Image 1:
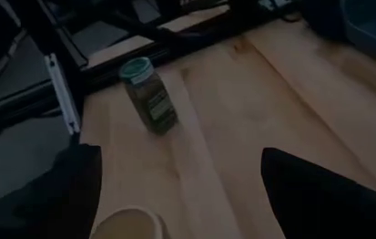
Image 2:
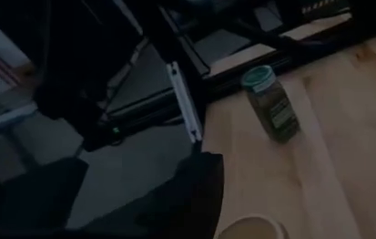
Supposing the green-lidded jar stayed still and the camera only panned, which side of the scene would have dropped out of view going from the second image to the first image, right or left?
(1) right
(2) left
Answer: 2
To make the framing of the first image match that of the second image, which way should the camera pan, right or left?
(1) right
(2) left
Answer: 2
